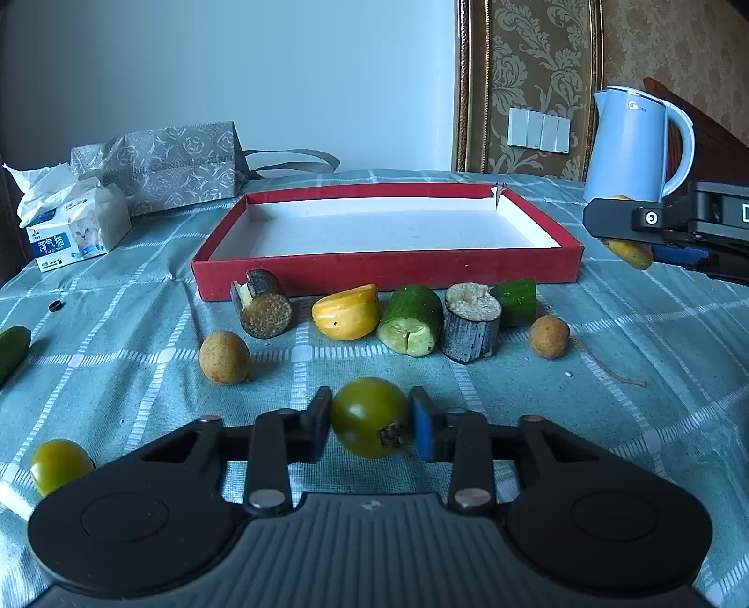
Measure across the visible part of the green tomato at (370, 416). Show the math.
Actual size ≈ 3.2 cm
Opposite edges: (370, 377), (370, 459)
Size in pixels = 459 - 377 = 82 px
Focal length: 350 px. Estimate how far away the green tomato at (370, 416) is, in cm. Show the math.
Distance from the camera = focal length × actual size / size in pixels = 350 × 3.2 / 82 = 13.7 cm
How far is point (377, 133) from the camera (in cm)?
71.9
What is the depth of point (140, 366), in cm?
18.9
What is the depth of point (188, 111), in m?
0.621
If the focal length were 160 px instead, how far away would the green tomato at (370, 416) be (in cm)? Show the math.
Distance from the camera = focal length × actual size / size in pixels = 160 × 3.2 / 82 = 6.2 cm
